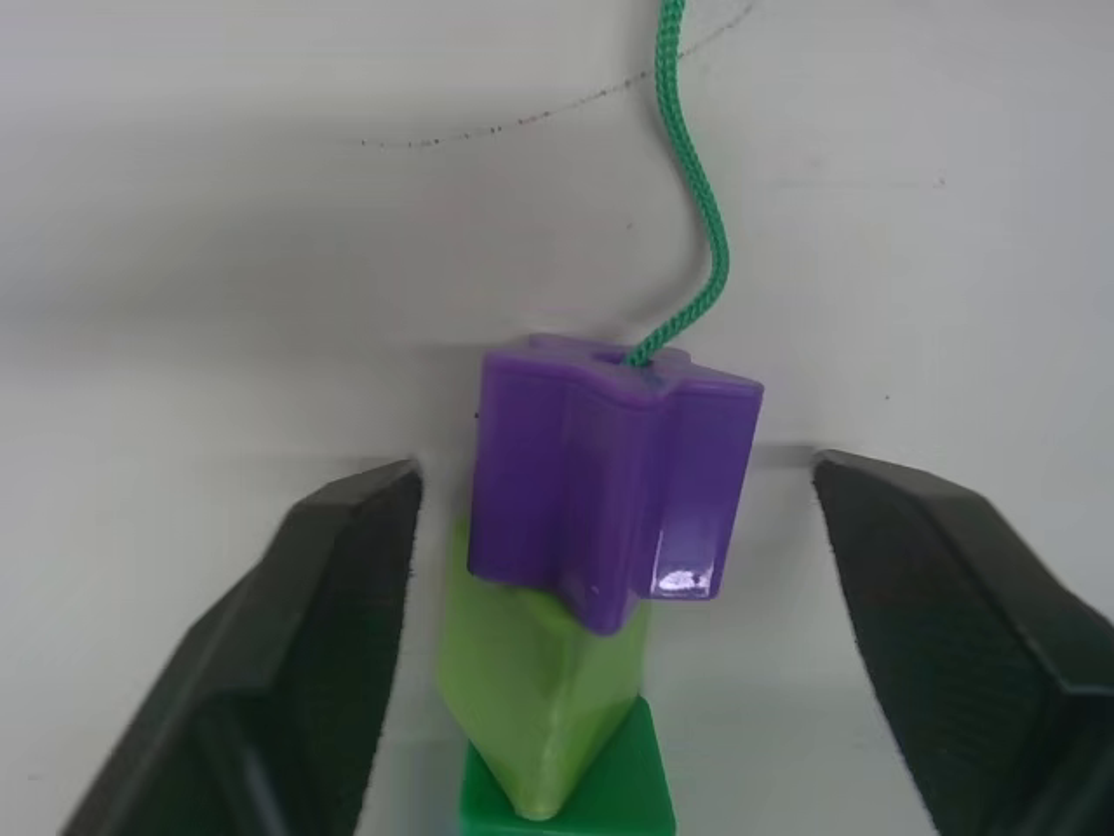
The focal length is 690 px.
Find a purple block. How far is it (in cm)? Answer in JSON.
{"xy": [613, 462], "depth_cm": 7.7}
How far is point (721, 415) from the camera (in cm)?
8.4
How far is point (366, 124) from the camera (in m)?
0.10
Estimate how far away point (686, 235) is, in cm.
10.3
